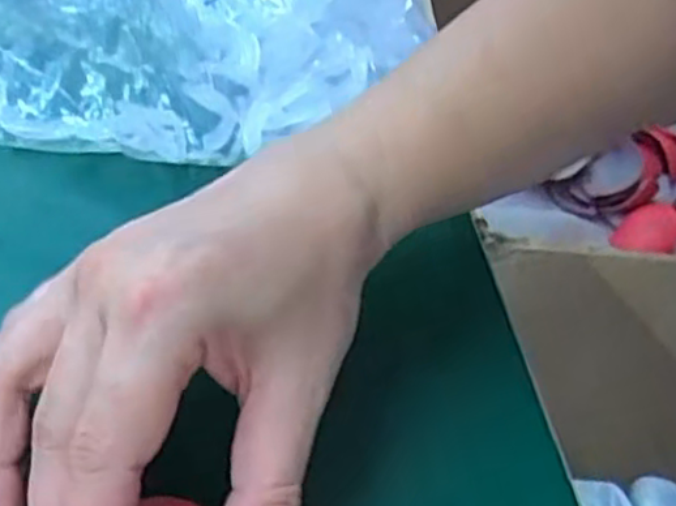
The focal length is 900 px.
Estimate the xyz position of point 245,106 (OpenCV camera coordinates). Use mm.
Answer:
(-45, -71, 429)

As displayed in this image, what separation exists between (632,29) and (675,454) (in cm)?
31.7

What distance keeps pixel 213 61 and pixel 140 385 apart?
0.251m

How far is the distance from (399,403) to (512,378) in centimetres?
5.4

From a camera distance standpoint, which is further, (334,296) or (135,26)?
(135,26)

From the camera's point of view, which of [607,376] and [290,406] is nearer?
[290,406]

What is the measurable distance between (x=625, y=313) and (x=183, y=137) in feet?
0.959

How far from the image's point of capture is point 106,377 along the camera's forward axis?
0.767ft

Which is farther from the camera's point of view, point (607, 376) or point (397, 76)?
point (607, 376)

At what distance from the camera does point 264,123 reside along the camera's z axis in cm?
42.1

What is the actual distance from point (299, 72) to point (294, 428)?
23.1 centimetres

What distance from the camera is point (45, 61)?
42.2 centimetres

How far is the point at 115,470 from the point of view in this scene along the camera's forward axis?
0.750 feet

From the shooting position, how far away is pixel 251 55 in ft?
1.484

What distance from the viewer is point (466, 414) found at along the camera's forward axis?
339 mm

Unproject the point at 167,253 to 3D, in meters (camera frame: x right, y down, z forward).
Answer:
(-0.049, 0.000, 0.251)

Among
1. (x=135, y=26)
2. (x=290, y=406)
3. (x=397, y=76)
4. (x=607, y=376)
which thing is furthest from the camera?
(x=607, y=376)

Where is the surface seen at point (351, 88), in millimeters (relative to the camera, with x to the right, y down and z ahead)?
(5, -82, 448)

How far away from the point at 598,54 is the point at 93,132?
21.1 centimetres

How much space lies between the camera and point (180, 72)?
1.438 feet

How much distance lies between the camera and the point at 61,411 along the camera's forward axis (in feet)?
0.795

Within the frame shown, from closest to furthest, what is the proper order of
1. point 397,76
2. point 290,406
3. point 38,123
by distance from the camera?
point 290,406 < point 397,76 < point 38,123

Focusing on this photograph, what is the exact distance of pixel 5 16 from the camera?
0.433m
